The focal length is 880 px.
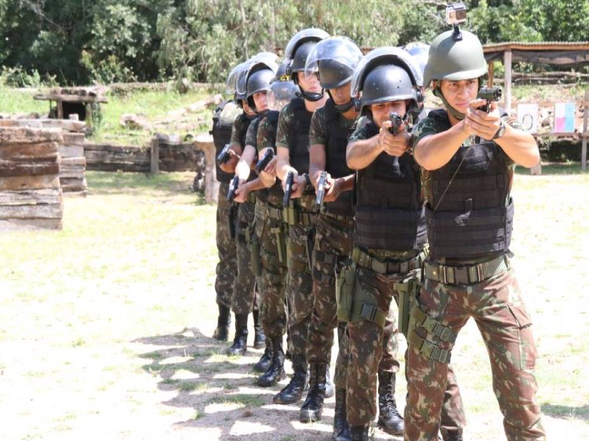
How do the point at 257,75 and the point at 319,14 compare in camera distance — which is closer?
the point at 257,75

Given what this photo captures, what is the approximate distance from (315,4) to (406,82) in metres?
16.1

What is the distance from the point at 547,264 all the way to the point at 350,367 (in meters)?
6.18

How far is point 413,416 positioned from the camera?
409 cm

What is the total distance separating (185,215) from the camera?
15.5 meters

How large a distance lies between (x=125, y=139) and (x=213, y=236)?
13103 millimetres

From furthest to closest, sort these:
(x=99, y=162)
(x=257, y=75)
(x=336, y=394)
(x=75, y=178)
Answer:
(x=99, y=162) > (x=75, y=178) > (x=257, y=75) > (x=336, y=394)

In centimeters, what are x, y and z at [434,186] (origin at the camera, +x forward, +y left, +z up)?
(403, -64, 15)

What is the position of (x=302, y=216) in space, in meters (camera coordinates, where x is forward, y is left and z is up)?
(5.82, -0.05, 0.03)

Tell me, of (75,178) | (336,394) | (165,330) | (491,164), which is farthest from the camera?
(75,178)

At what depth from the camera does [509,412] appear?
12.7 ft

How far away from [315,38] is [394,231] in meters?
1.96

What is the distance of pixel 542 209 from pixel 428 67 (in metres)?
11.0

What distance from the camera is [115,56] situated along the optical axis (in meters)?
36.4

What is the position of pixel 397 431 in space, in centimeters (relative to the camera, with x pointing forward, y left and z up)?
(524, -61, -125)

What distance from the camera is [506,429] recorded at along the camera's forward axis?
3.91m

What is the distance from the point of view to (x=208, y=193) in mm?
16843

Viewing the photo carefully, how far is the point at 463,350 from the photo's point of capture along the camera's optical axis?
23.4 ft

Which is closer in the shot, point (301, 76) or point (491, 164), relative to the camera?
point (491, 164)

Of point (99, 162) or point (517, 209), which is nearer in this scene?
point (517, 209)

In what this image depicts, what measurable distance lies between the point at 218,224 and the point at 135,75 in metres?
30.3

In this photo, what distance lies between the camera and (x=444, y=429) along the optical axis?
461cm

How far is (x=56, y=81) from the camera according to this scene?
121 feet
